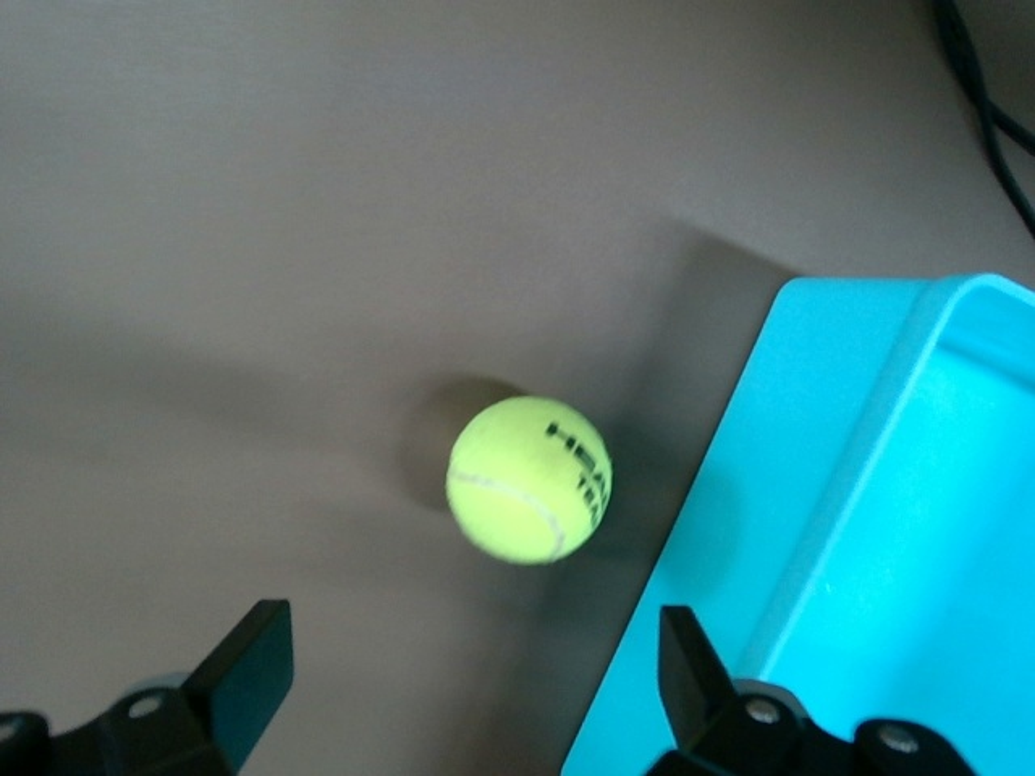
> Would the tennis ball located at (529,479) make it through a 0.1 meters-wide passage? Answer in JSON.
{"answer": true}
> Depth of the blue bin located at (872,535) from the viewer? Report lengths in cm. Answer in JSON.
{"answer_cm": 36.2}
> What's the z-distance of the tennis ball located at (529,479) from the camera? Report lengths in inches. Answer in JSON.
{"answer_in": 9.0}
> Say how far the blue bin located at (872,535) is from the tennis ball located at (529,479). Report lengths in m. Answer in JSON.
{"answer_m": 0.248}
